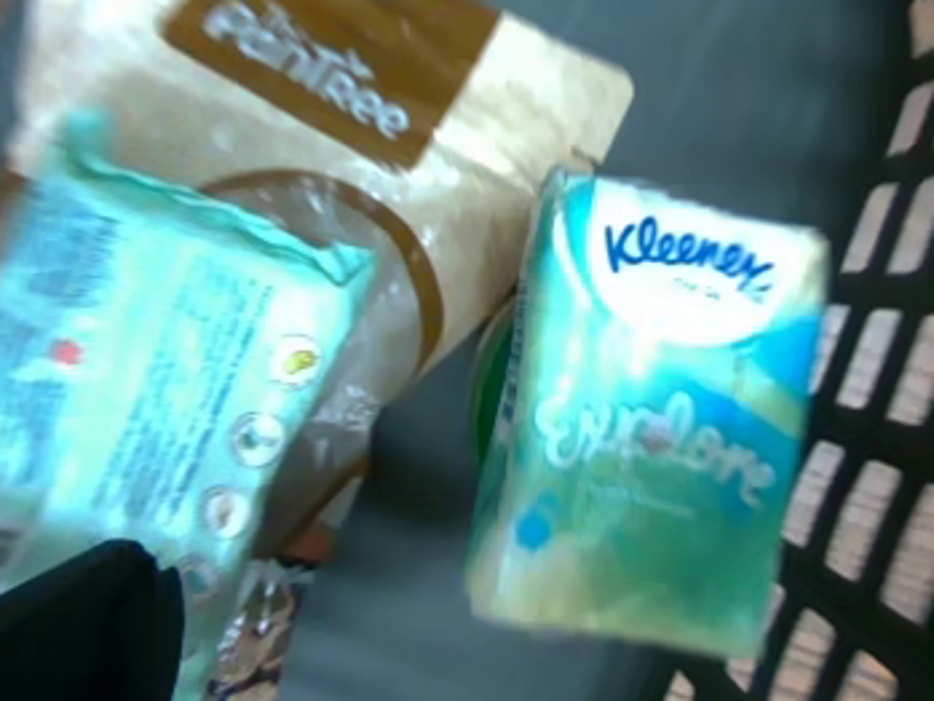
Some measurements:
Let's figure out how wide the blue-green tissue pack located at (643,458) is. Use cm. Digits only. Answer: 5.2
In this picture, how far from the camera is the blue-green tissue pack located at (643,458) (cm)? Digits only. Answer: 14.6
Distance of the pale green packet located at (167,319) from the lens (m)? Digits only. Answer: 0.183
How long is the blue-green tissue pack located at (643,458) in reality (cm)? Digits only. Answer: 7.4
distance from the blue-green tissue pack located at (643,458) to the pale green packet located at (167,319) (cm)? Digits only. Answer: 10.7
